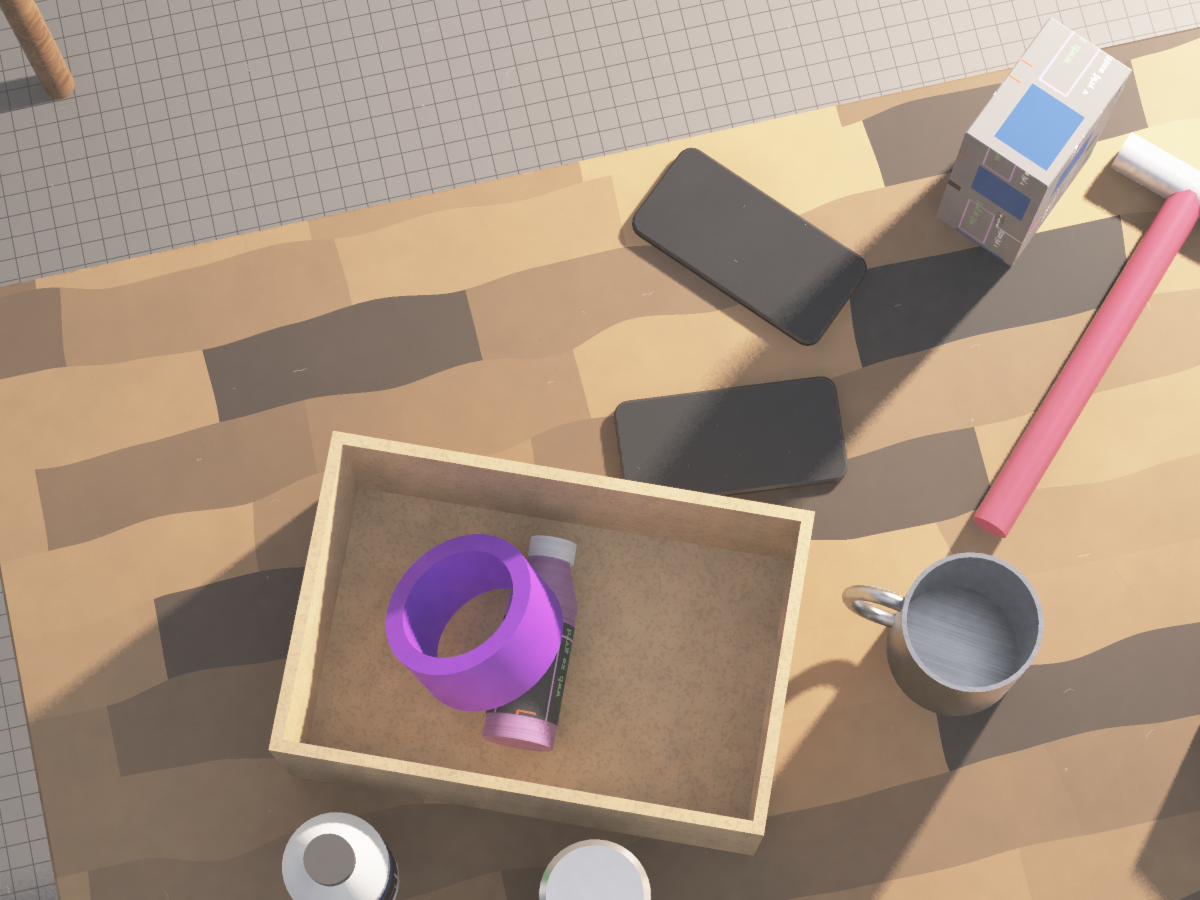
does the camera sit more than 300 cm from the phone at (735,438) no
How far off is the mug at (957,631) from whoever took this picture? ~182 cm
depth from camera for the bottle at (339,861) ~165 cm
